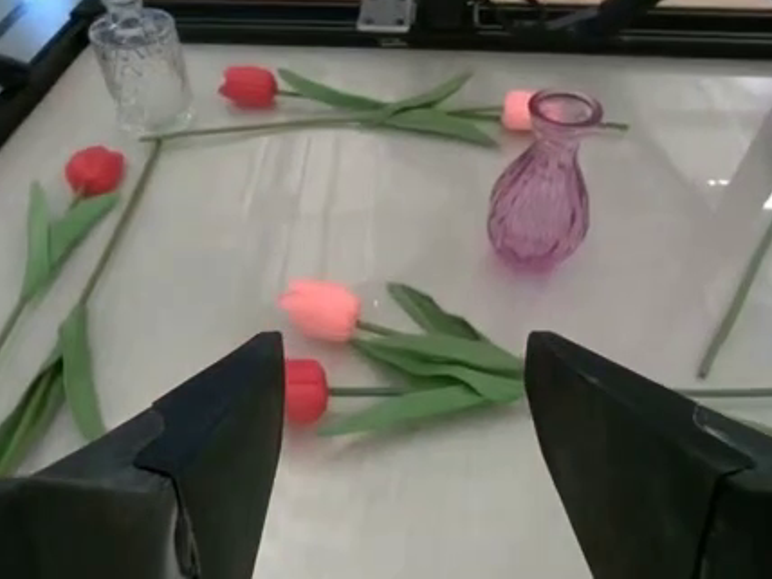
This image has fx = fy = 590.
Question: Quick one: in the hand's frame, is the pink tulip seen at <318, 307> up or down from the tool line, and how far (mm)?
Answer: down 78 mm

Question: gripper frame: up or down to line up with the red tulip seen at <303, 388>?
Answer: down

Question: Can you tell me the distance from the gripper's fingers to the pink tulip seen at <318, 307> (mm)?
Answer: about 212 mm

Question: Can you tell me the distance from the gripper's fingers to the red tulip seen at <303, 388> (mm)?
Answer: about 183 mm

